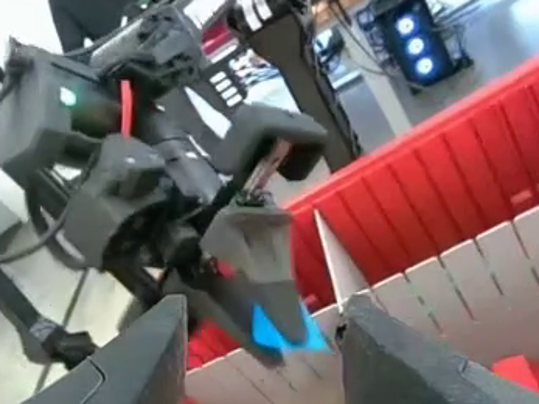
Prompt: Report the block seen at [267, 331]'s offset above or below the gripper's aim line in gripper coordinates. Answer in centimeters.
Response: The up/down offset of the block seen at [267, 331] from the tool axis, in gripper coordinates, is 9.5 centimeters down.

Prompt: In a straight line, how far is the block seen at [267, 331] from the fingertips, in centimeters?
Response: The Euclidean distance from the gripper fingertips to the block seen at [267, 331] is 17.9 centimeters.

